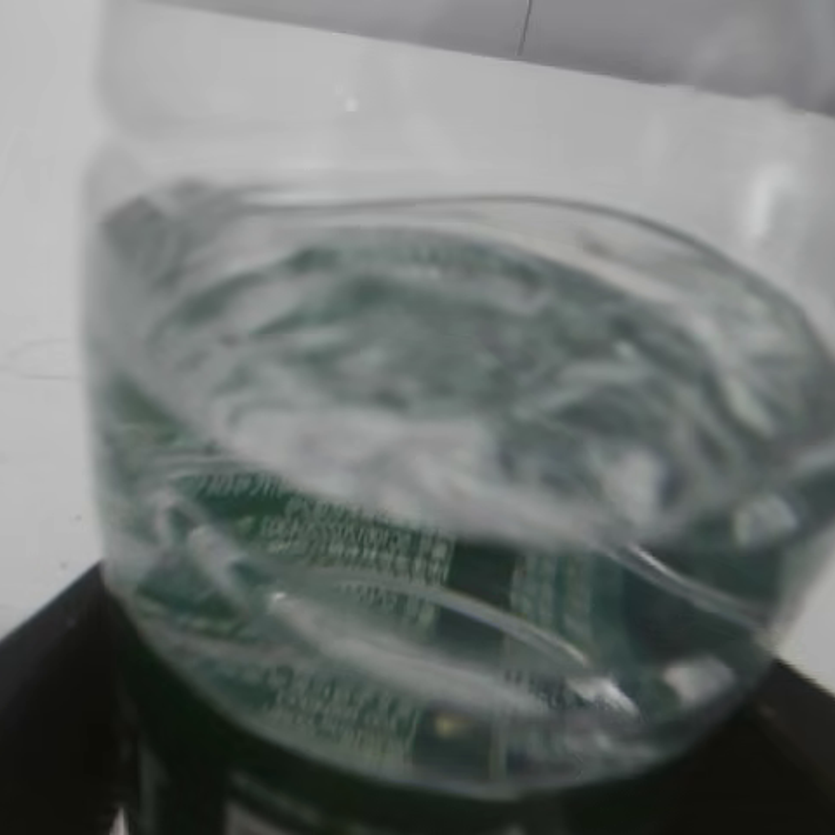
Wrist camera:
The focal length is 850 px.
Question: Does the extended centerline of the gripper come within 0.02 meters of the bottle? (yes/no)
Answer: No.

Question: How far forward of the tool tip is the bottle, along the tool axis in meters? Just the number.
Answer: 0.112

